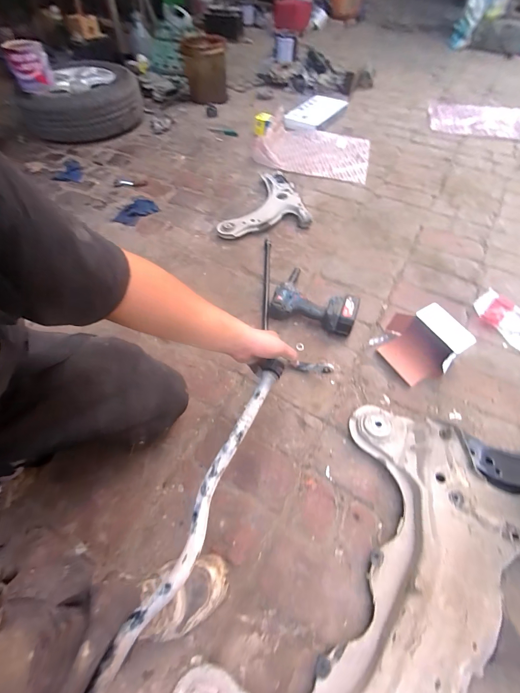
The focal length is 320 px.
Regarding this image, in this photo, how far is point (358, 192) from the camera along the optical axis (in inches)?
53.77

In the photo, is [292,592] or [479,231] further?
[479,231]

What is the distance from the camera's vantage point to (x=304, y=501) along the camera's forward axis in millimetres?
664

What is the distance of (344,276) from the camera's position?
42.19 inches

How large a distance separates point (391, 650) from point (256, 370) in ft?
1.634

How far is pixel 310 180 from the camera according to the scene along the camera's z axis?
142.4cm

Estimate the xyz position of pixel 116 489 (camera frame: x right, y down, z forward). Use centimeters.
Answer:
(-31.0, 31.0, 67.7)

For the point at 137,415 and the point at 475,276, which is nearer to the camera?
the point at 137,415

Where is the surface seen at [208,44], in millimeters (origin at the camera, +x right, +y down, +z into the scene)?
(-276, -1606, 1734)

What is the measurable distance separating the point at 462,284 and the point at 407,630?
0.929m

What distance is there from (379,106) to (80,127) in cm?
158.6

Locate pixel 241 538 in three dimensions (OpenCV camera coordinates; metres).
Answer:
(-0.037, 0.382, 0.623)

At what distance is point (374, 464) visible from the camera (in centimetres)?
70.6

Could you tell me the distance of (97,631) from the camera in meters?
0.362

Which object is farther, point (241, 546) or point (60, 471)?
point (60, 471)

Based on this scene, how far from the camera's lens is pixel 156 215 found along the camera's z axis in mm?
1275

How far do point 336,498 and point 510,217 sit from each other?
1266mm

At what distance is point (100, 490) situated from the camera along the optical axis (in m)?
0.674

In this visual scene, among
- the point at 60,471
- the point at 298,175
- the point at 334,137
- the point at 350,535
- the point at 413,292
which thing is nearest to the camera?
the point at 350,535

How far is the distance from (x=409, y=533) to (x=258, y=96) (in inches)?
93.06

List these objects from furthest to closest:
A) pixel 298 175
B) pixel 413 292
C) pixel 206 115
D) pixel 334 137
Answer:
pixel 206 115 > pixel 334 137 > pixel 298 175 > pixel 413 292

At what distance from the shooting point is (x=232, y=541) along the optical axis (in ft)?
2.024

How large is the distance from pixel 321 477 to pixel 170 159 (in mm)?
1562
